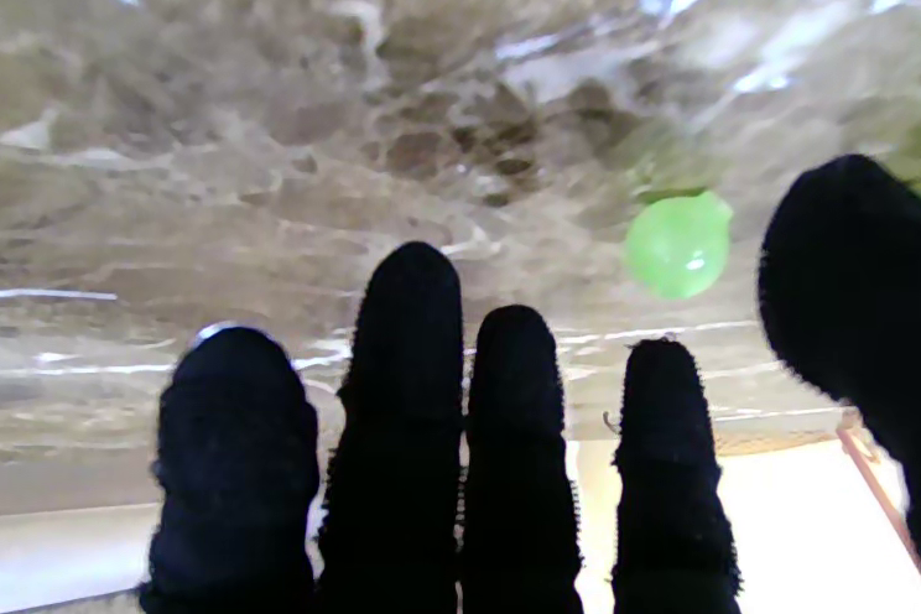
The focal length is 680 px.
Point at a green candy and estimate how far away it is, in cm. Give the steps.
Position in the image: (677, 237)
Edge pixels: (625, 245), (728, 245)
Size in the image = 728 − 625 = 103 px
True size ≈ 2.1 cm
Depth = focal length × true size ÷ size in the image = 680 × 2.1 ÷ 103 = 13.9 cm
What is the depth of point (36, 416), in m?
0.251
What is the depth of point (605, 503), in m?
0.423
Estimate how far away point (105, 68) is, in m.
0.092
